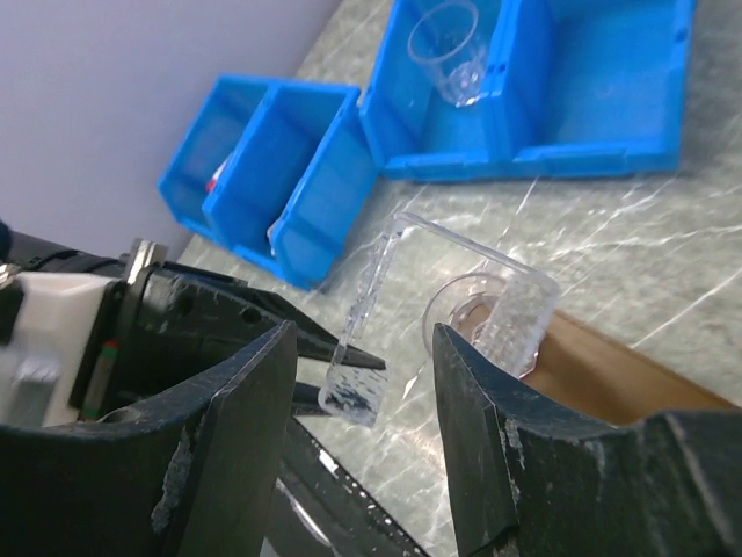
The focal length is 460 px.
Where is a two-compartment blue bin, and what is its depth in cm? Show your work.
Position in the image: (286, 130)
Opposite edges: (232, 251), (323, 85)
Apparent size = sqrt((323 - 232)^2 + (251 - 85)^2) = 189 px
Real size: about 25.3 cm
Depth = focal length * real size / apparent size = 460 * 25.3 / 189 = 61.6 cm
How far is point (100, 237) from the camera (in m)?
0.731
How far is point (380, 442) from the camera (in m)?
0.483
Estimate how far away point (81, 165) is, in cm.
67.1
